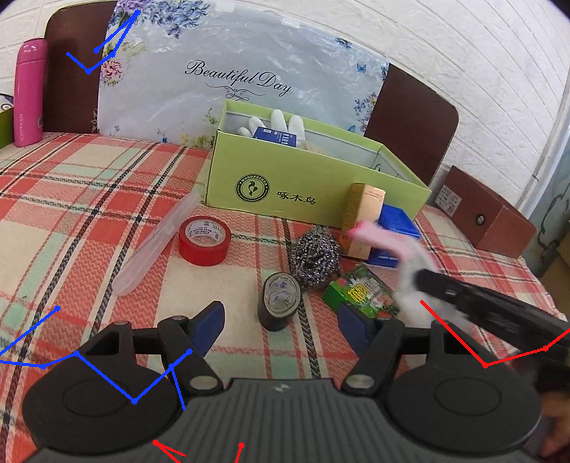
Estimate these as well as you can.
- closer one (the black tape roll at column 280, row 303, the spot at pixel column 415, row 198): The black tape roll at column 280, row 303.
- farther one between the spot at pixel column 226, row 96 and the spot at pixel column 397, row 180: The spot at pixel column 226, row 96.
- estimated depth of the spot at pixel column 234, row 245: 25.1 cm.
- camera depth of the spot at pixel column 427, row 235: 41.0 cm.
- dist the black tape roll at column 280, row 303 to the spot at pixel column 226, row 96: 34.9 cm.
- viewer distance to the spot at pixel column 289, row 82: 37.6 cm.
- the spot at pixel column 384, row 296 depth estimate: 22.7 cm.
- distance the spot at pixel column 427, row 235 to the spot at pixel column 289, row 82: 34.9 cm.
